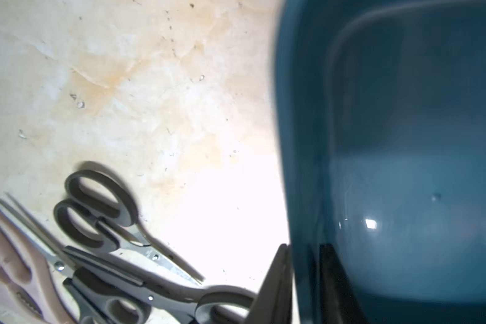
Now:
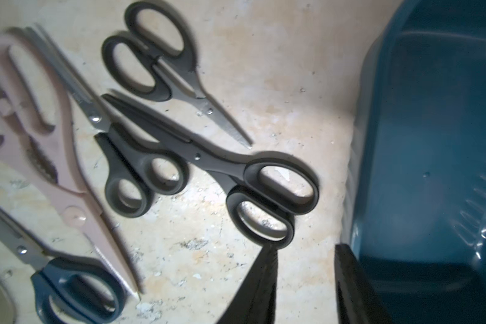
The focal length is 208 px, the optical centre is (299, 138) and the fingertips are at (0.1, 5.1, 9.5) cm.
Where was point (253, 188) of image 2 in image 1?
out of view
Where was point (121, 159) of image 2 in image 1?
[87, 301]
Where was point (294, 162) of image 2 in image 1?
[248, 294]
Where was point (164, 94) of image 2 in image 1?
[112, 246]
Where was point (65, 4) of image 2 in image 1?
[23, 175]
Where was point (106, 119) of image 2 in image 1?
[69, 268]
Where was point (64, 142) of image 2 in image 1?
[42, 287]
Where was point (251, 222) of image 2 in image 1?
out of view
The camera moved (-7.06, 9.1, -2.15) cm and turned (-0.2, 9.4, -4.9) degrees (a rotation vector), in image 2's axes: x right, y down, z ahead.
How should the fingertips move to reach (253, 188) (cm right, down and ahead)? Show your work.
In image 1: out of view, so can't triangulate
Estimated depth ≈ 16.6 cm
Right of the camera ≈ -3.7 cm
Down from the camera ≈ 3.7 cm
From the fingertips = (right, down, depth) − fingertips = (-3.7, 3.7, 16.6) − (0.1, 5.1, 9.5) = (-3.8, -1.4, 7.1) cm
Would closing now pinch that exact spot? no
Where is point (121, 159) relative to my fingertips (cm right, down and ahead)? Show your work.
In image 1: (87, 301)
Lens distortion: small
With the camera's turn undone = (87, 301) rotated by (0.2, -9.4, 4.9) degrees = (-14, 312)
Disparity in y = 312 − 159 = 153 px
Pixels from centre = 312 − 138 = 174 px
Depth = (focal length × move down − pixels from centre × move ahead) / disparity = (208 × 9.1 − 174 × (-2.15)) / 153 = (1892.8 − (-374.1)) / 153 = 2266.9 / 153 = 14.8 cm
Right of the camera ≈ -12.8 cm
Down from the camera ≈ 1.4 cm
From the fingertips = (right, down, depth) − fingertips = (-12.8, 1.4, 14.8) − (0.1, 5.1, 9.5) = (-12.9, -3.7, 5.3) cm
Would closing now pinch that exact spot? no
